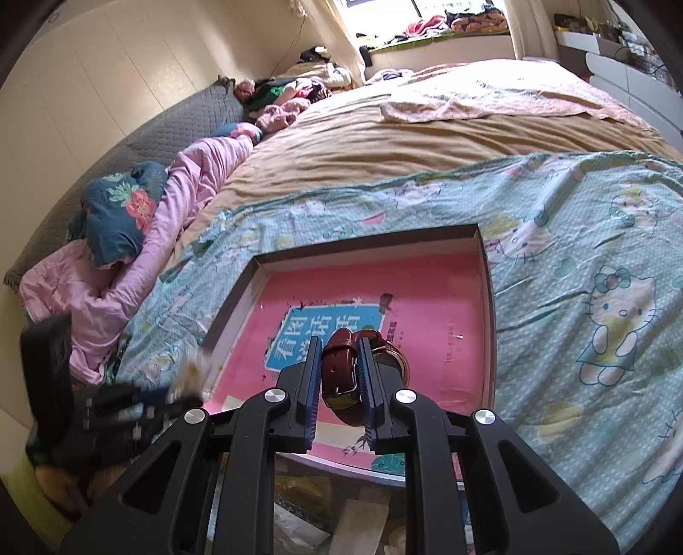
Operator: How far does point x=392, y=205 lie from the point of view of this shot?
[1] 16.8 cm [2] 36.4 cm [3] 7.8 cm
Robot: 2
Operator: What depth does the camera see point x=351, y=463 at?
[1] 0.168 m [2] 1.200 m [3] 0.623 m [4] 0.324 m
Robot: 1
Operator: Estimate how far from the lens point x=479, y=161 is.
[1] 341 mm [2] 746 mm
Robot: 1
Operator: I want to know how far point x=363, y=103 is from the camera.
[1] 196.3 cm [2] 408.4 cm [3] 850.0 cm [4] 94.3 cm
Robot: 4
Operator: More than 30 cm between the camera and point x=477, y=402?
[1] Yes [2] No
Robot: 2
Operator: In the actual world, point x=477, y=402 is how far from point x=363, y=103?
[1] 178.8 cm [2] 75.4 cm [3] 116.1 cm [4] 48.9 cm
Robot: 3
